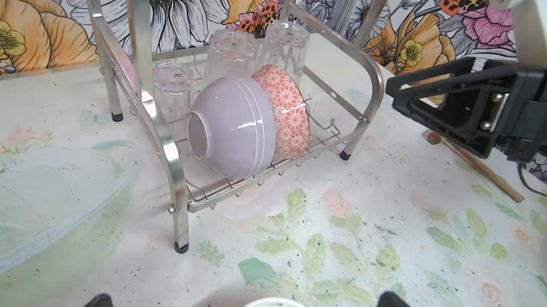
Sliding the dish rack @ x=124, y=73 over to the white bowl @ x=230, y=120 would move it in the image in this vertical direction: down.
direction to move the dish rack @ x=124, y=73 to reach the white bowl @ x=230, y=120, left or right: right
Moving the dish rack @ x=124, y=73 over to the orange patterned bowl @ x=289, y=107 requires a horizontal shift in the frame to the right.
